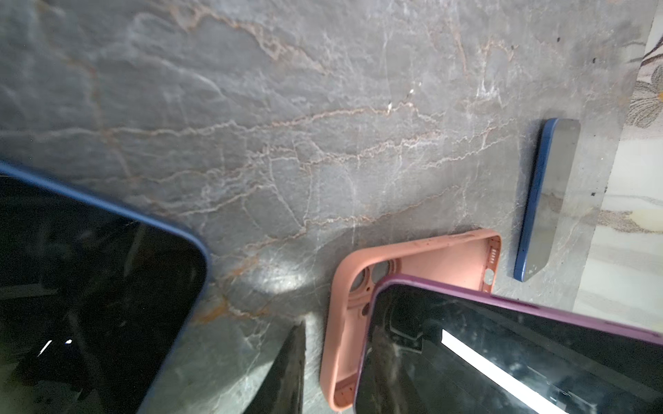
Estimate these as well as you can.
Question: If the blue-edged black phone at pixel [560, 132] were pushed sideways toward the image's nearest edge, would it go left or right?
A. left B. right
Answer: B

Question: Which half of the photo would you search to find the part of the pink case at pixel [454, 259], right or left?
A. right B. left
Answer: A

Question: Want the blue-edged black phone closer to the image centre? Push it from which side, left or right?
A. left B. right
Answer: B

